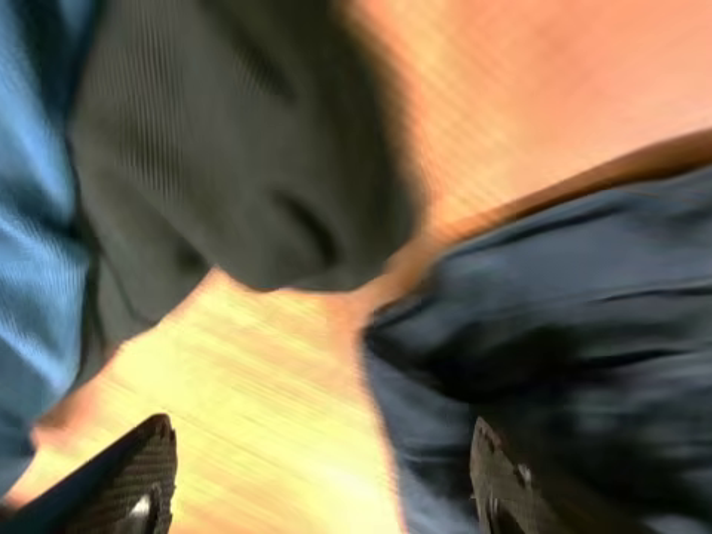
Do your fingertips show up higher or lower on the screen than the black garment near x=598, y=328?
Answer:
Lower
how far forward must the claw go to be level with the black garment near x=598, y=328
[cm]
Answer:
5.6cm
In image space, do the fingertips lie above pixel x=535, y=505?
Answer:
Yes
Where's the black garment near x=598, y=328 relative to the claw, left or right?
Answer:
Right
